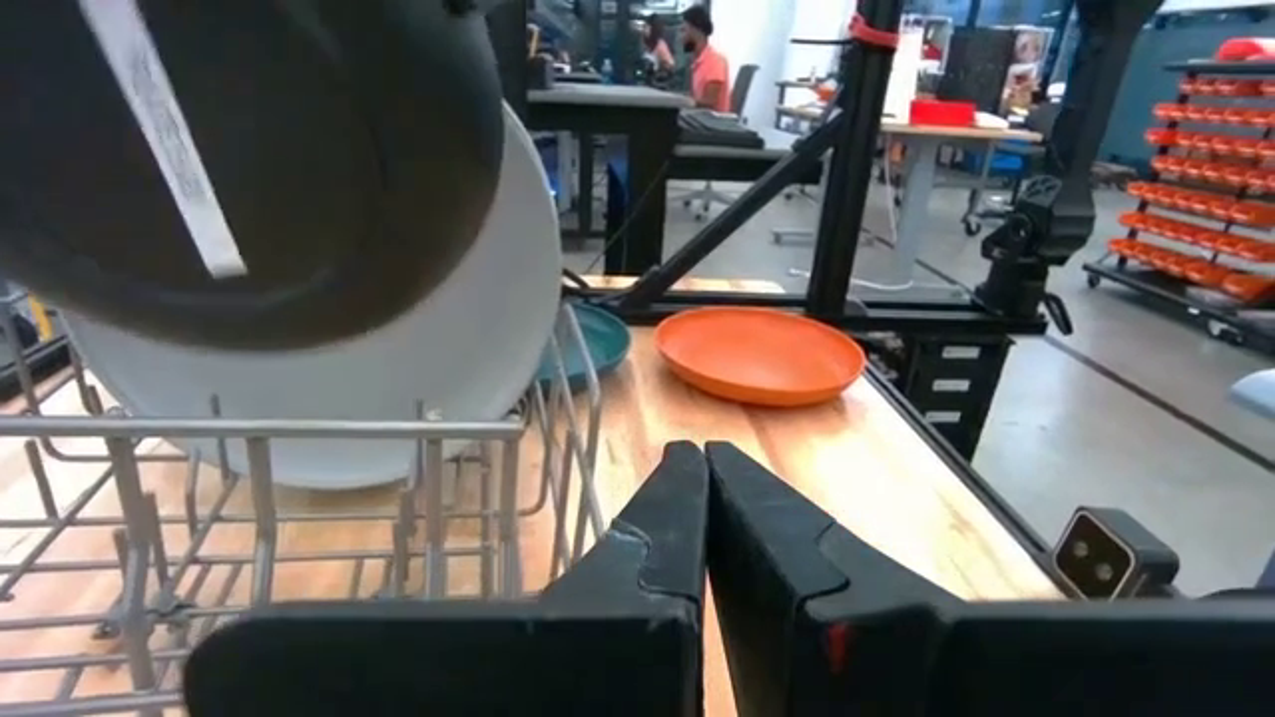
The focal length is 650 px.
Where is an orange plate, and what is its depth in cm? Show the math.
Pixel: (764, 357)
Edges: (659, 350), (865, 364)
Size in pixels = √((865 - 659)² + (364 - 350)²) = 206 px
Real size ≈ 19.0 cm
Depth = focal length · real size / size in pixels = 650 · 19.0 / 206 = 60.0 cm
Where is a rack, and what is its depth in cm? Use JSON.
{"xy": [1192, 257], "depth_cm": 310.4}
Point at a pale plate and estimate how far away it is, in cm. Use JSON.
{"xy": [449, 357], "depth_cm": 40.5}
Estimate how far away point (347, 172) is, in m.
0.186
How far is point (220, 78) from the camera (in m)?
0.166
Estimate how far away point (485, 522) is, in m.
0.375
